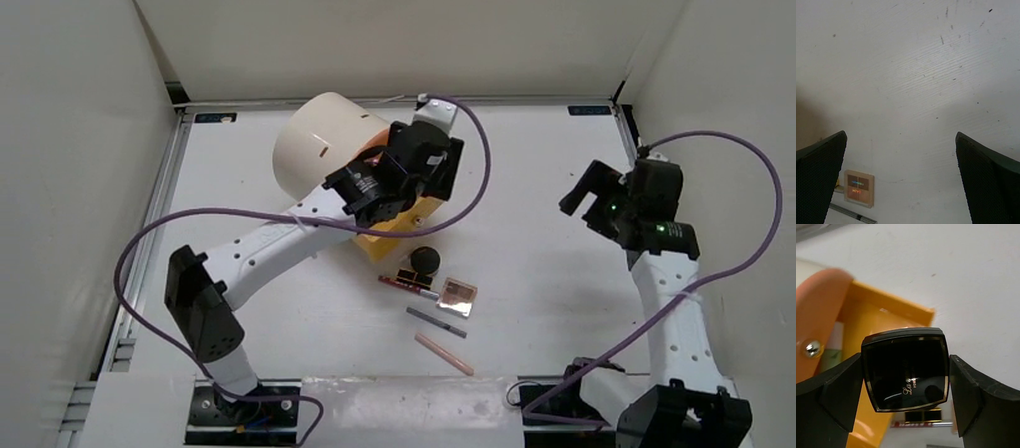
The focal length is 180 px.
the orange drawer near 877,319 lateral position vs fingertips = 5.7 centimeters left
